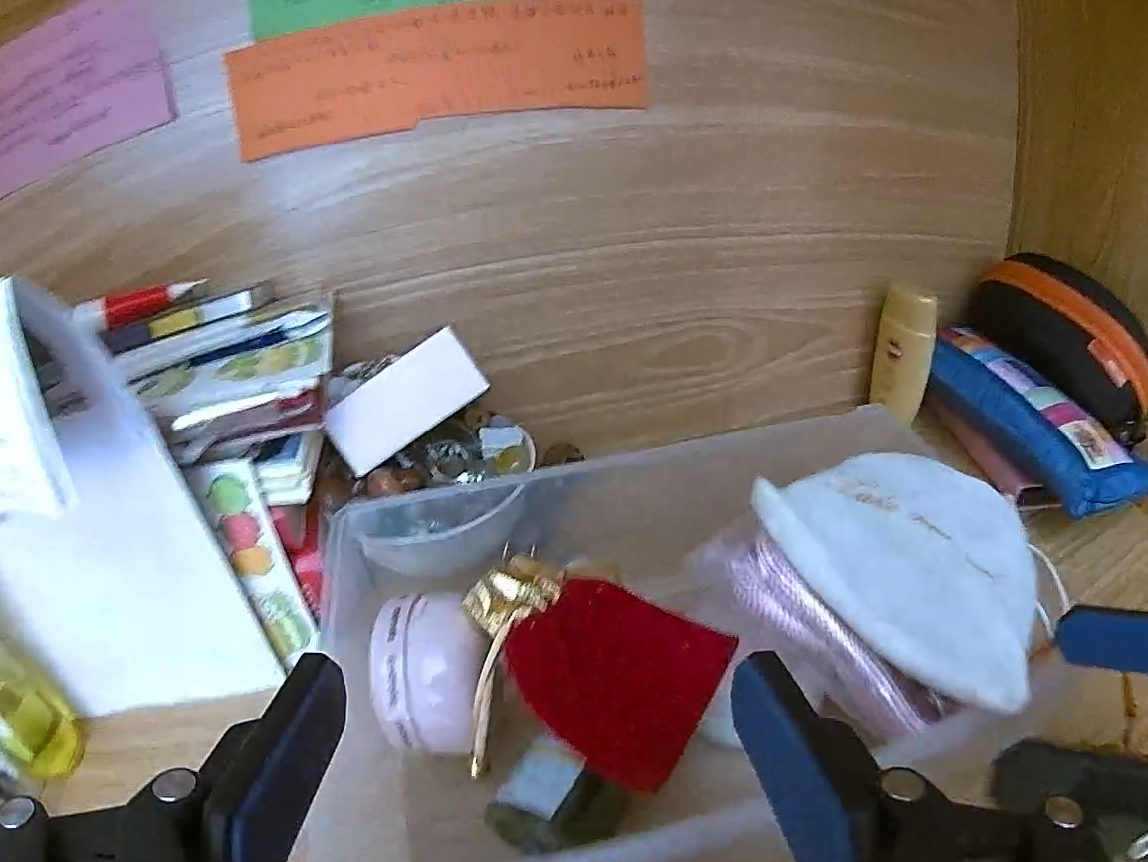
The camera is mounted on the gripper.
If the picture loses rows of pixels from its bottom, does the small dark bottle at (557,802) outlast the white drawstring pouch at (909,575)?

No

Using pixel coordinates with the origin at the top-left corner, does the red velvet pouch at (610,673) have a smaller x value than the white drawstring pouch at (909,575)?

Yes

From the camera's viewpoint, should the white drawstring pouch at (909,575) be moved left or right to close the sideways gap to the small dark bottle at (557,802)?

Left

